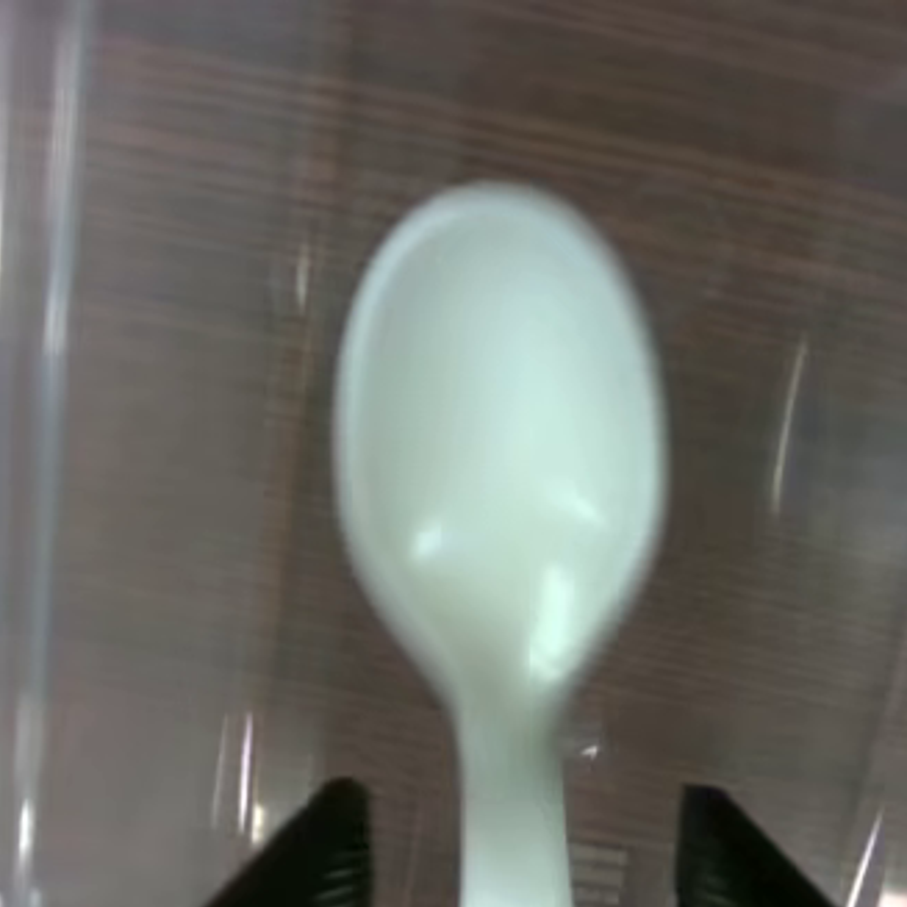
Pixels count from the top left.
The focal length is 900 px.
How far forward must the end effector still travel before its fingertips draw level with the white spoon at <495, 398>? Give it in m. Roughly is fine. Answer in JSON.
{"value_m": 0.06}
